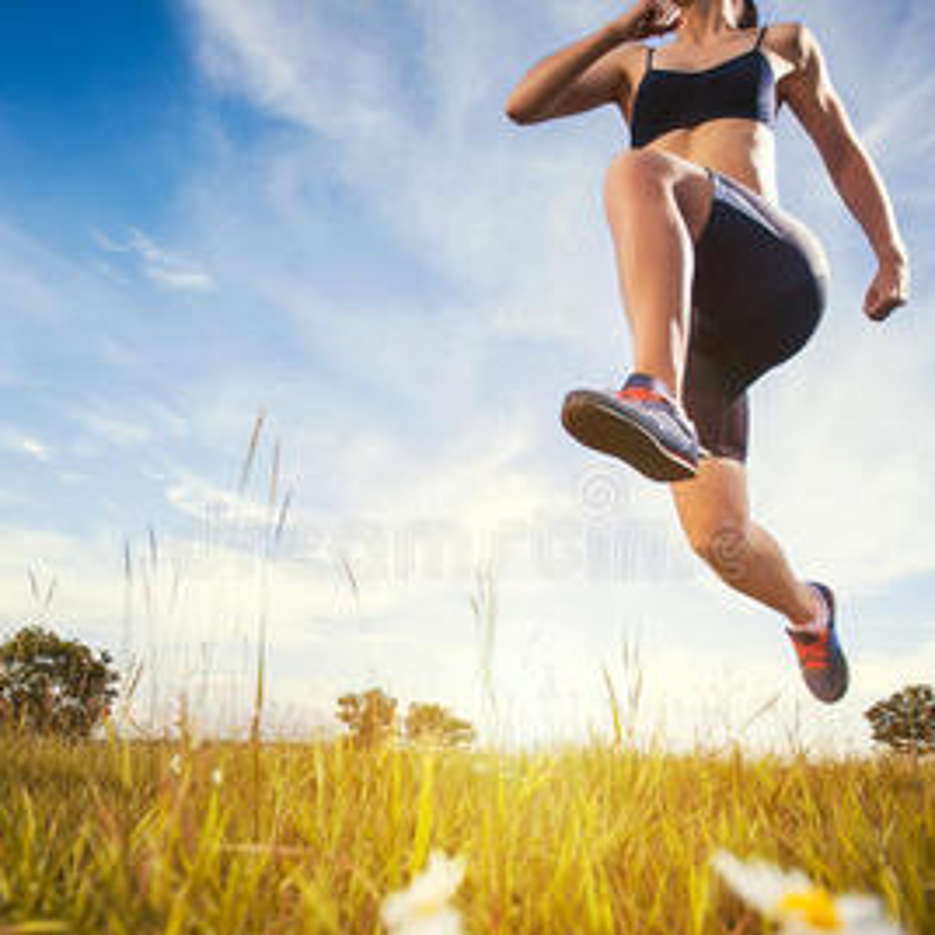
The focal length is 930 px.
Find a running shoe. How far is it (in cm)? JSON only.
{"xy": [636, 427], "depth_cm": 144.7}
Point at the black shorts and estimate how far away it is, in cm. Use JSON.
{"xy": [744, 308], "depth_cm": 192.7}
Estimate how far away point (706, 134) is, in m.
2.019
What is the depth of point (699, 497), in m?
2.076
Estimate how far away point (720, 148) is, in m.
1.988
